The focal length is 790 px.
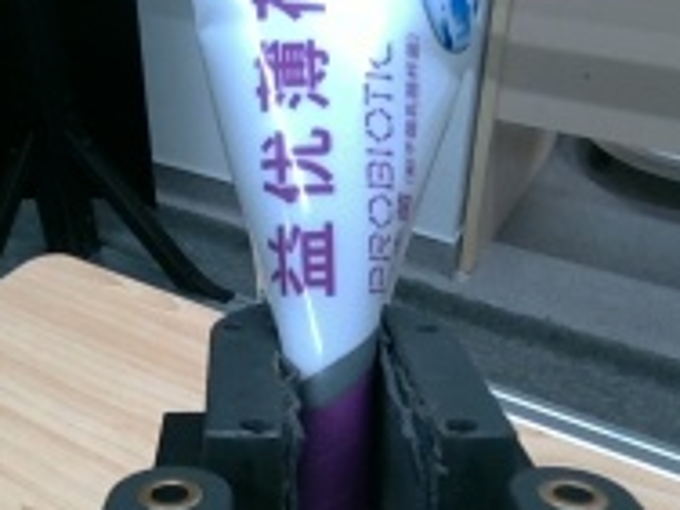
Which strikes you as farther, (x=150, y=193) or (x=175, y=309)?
(x=150, y=193)

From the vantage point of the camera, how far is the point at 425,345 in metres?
0.094

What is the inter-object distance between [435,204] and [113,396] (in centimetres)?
112.5

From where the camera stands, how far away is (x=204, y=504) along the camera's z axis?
66mm

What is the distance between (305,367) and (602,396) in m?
1.287

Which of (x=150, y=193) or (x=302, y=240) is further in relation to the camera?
(x=150, y=193)

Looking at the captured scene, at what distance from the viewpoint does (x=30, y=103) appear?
1.366m

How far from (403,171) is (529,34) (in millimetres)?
1284

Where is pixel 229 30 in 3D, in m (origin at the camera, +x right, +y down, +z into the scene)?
(-0.012, -0.024, 0.084)

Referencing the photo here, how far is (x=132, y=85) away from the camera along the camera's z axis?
1548mm

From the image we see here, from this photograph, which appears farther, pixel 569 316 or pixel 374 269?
pixel 569 316

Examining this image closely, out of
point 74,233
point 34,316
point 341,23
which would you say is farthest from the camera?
point 74,233

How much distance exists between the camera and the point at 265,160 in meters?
0.086

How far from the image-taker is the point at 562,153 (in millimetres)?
1934

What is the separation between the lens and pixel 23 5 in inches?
49.45

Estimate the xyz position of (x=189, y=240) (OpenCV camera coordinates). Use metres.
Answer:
(-0.326, -0.030, 1.683)

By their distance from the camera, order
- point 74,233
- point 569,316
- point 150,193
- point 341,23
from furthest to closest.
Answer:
point 150,193 > point 74,233 > point 569,316 > point 341,23

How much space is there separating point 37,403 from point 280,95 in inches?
15.91

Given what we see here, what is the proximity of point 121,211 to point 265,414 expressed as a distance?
145.0 cm

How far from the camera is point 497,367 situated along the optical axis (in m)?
1.342

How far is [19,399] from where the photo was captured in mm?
438

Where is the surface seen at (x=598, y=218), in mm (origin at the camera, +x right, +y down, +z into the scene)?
(531, -71, 1710)
